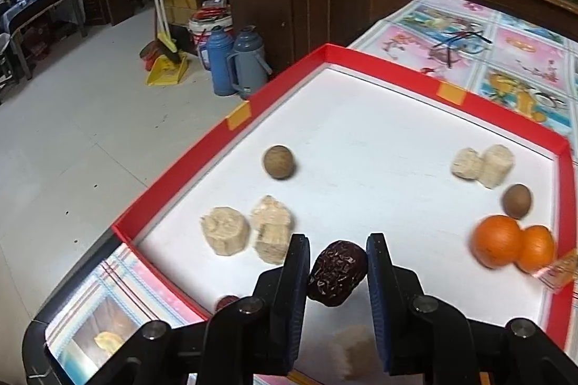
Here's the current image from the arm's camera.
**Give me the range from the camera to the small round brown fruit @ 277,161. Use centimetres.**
The depth is 21.0 centimetres.

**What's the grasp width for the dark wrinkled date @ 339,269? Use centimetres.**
Around 1.8 centimetres, I'd say.

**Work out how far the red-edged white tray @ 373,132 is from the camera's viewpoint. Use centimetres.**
Roughly 26.1 centimetres.

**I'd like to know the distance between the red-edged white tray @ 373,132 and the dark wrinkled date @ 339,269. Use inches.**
~6.4 inches

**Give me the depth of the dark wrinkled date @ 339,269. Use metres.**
Depth: 0.114 metres.

